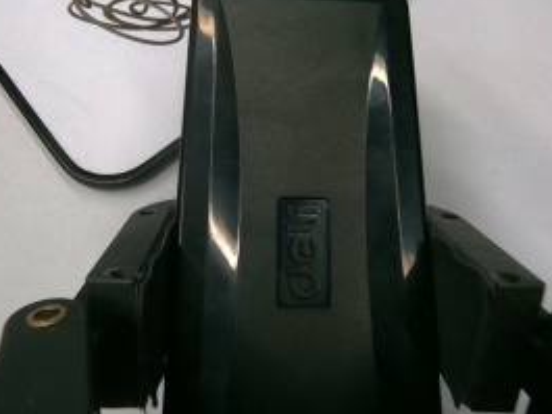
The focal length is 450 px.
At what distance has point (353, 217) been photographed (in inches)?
3.10

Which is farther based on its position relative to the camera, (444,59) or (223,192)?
(444,59)

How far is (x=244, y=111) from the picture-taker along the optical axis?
82mm

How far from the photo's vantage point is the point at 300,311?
7.4cm

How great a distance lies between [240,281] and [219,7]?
5.3 centimetres

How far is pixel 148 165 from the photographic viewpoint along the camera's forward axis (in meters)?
0.131

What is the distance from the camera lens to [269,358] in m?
0.073

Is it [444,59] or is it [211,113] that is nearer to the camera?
[211,113]

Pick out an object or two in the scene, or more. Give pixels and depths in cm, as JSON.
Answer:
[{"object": "black eraser block", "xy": [303, 209], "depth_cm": 7.8}]

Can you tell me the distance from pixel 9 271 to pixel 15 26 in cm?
8.6

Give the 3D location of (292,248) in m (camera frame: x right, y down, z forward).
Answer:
(0.003, 0.007, 0.076)

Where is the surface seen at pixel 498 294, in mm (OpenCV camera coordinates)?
(30, 12, 64)

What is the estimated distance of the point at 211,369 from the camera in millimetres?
72

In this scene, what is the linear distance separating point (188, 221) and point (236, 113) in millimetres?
21

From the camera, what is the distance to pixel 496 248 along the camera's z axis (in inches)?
2.95

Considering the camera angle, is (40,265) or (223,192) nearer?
(223,192)

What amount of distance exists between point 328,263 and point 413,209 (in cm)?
1.8

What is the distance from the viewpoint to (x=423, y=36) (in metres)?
0.148
